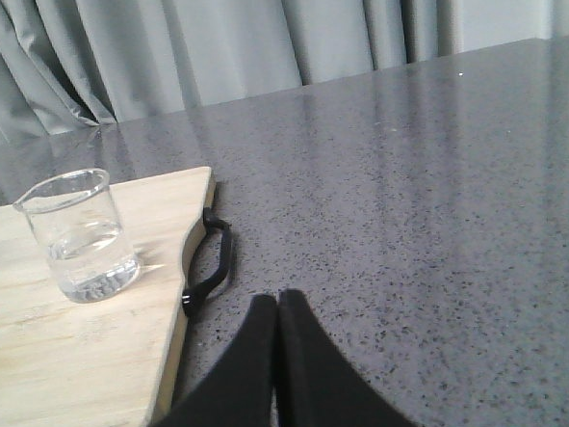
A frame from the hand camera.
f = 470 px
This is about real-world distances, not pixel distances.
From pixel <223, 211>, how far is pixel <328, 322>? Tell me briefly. They're about 6.5 inches apart.
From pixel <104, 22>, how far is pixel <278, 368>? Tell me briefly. They're about 27.0 inches apart.
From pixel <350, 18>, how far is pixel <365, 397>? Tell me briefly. They're about 26.7 inches apart.
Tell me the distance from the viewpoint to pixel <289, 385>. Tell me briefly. Estimated at 3.4 inches.
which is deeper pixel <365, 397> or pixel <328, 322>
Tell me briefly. Pixel <328, 322> is deeper.
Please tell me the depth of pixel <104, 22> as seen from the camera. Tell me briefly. Close to 26.0 inches.
